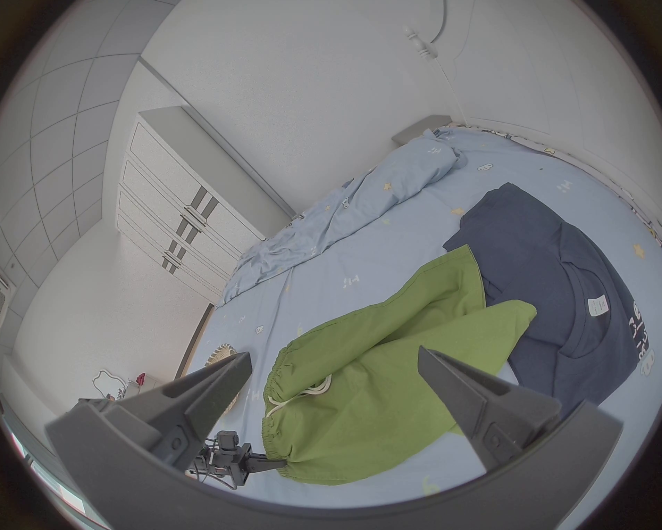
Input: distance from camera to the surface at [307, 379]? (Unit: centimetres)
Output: roughly 31.0 centimetres
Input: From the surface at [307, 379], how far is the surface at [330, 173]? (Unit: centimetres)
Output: roughly 156.7 centimetres
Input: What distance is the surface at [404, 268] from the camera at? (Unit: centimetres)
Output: roughly 39.8 centimetres
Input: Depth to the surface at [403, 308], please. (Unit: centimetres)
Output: roughly 30.1 centimetres
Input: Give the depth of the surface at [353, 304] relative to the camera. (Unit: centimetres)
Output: roughly 42.7 centimetres
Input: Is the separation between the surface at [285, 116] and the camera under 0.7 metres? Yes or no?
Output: no
